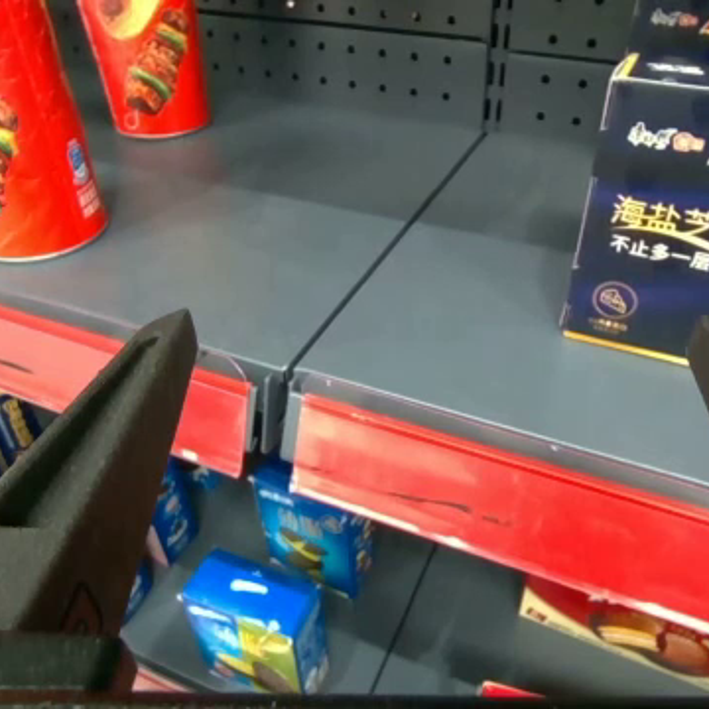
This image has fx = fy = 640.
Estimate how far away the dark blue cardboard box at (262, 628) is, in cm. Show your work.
True size ≈ 13.1 cm
Endpoints: (183, 601), (326, 651)
Size in the image = sqrt((326 - 183)^2 + (651 - 601)^2) = 151 px
Depth = focal length * true size / size in the image = 640 * 13.1 / 151 = 55.5 cm
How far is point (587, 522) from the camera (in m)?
0.222
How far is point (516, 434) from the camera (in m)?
0.231
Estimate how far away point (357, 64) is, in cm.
50.3
